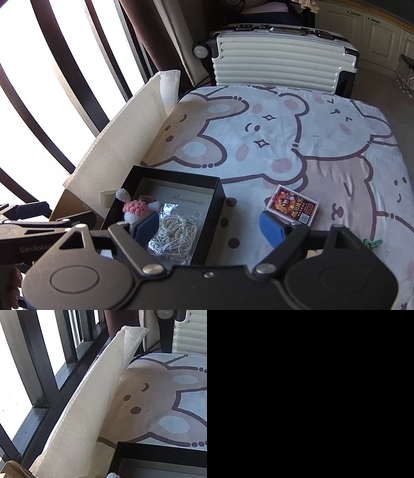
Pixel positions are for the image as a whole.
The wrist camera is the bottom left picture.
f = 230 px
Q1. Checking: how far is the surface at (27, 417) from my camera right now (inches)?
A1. 17

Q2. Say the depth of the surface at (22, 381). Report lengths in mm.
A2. 417

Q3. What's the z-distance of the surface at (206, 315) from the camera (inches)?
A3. 21

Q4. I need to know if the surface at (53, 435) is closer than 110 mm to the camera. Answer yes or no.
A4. no

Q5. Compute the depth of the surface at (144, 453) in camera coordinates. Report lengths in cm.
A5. 35

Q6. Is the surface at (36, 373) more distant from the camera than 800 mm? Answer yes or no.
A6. no

